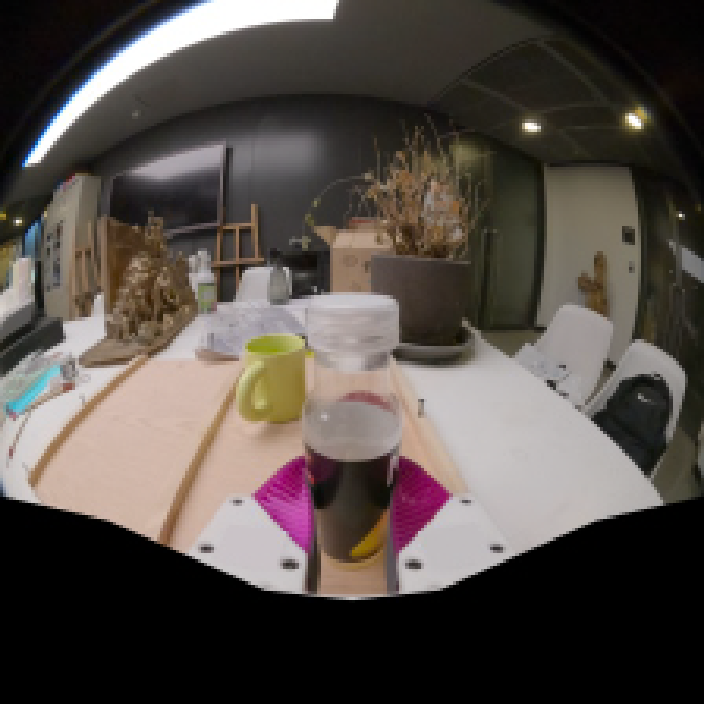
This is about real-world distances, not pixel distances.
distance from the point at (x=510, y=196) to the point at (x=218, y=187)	340 cm
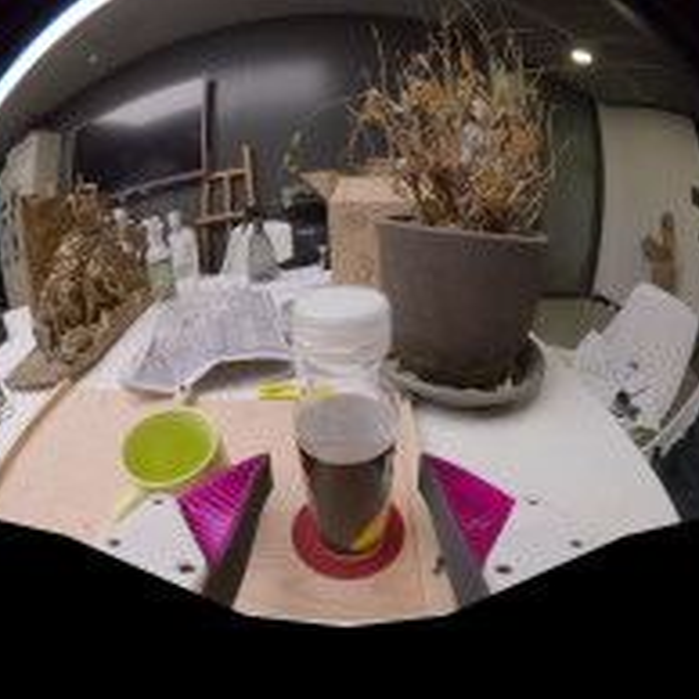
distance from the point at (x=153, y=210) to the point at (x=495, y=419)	273 cm
